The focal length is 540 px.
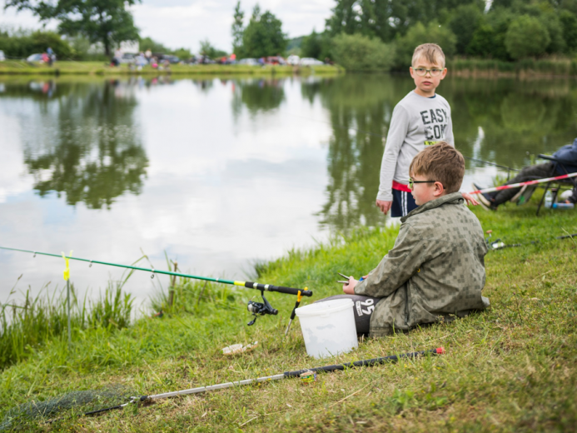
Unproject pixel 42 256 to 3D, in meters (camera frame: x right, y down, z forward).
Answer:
(-2.90, 0.47, 6.35)

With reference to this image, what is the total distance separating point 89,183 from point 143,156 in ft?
9.04

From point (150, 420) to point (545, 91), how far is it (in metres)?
32.1

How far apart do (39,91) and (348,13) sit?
2338 inches

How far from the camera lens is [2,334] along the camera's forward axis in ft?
14.0

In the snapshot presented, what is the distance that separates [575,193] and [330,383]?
491cm

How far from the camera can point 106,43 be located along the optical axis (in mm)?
61171

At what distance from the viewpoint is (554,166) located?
20.7 feet

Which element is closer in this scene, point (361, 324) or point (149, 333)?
point (361, 324)

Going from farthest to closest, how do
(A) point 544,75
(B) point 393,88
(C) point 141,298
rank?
(A) point 544,75 > (B) point 393,88 > (C) point 141,298

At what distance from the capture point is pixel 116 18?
61.0 metres

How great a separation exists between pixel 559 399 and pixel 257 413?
121 centimetres

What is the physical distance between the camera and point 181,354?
3.60m

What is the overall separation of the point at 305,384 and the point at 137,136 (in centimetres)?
1300

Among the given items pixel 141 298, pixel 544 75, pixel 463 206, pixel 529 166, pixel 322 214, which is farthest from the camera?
pixel 544 75

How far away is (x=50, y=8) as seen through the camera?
59.6 metres

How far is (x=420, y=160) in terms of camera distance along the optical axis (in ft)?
9.28

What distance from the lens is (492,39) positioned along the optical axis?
61.6 m

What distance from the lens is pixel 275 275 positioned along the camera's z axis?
5.67 meters

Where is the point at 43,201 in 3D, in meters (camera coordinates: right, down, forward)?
(-3.90, -0.25, 8.57)

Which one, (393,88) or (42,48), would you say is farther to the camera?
(42,48)

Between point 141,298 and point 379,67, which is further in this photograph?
point 379,67

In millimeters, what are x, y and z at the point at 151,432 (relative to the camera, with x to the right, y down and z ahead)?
(-607, 955, 2383)
